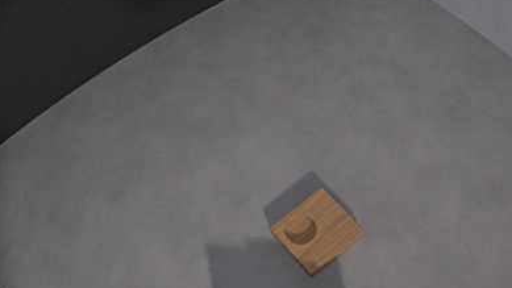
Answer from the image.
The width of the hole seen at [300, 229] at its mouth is 4.2 cm.
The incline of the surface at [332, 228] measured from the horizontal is 0 degrees.
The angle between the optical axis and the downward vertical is 33 degrees.
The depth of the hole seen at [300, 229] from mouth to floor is 1.1 cm.
